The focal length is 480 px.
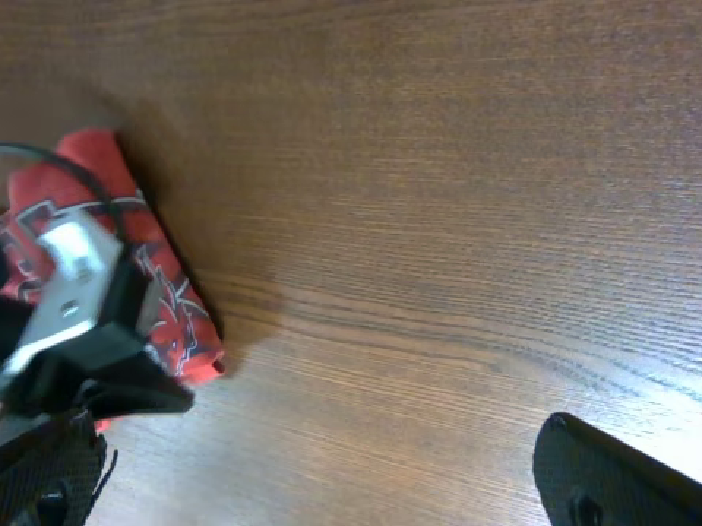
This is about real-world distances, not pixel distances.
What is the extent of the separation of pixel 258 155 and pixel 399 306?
115 mm

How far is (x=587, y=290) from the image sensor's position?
22.6 centimetres

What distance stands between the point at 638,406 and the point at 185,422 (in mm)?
287

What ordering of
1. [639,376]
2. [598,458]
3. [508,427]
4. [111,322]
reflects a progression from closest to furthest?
[598,458] → [111,322] → [639,376] → [508,427]

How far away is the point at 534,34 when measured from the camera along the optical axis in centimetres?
20.6

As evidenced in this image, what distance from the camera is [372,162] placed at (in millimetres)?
244

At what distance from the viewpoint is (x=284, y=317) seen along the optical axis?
288mm

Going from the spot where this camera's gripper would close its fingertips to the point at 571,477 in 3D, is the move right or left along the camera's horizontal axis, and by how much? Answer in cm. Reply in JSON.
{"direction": "right", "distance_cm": 4.6}

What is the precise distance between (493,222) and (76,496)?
20.0cm

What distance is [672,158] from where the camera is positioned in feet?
0.660

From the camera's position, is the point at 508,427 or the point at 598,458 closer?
the point at 598,458

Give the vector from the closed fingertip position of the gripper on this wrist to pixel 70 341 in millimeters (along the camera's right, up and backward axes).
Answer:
(-118, -1, -108)

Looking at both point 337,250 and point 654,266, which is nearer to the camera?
point 654,266

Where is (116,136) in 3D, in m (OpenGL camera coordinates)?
(-0.153, 0.082, -0.297)

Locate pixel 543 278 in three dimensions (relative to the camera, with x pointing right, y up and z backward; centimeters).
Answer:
(9.0, -0.7, -23.1)

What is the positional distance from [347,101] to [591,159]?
0.116 meters

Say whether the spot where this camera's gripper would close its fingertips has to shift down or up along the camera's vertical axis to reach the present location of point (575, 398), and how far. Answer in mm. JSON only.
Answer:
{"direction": "down", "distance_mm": 32}

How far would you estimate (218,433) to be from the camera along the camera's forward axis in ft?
1.100

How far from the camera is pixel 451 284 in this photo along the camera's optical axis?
24.7 cm

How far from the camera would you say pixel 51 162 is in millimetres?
265

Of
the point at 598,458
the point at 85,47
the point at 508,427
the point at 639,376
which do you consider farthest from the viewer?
the point at 85,47

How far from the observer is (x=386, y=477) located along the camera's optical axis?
294mm

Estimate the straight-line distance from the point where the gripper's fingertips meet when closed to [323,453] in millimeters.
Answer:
230

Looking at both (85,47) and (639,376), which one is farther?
(85,47)

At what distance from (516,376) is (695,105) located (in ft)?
0.461

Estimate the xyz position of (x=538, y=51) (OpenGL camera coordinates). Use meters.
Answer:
(0.080, 0.090, -0.207)

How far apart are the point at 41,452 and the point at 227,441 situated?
28.3 centimetres
